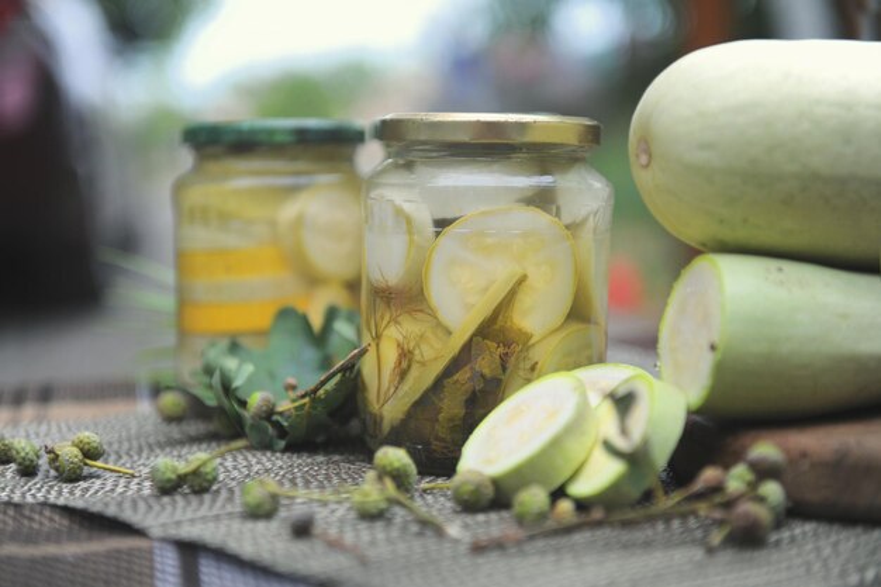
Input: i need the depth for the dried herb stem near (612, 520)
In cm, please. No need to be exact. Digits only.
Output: 60
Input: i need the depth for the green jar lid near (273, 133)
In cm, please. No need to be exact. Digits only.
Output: 81
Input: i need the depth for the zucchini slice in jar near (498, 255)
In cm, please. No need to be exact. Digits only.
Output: 67
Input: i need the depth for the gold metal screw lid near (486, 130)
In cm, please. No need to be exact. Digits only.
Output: 66
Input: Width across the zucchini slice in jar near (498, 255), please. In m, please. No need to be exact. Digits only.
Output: 0.06
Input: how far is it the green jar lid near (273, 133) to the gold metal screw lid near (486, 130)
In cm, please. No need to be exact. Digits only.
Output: 17
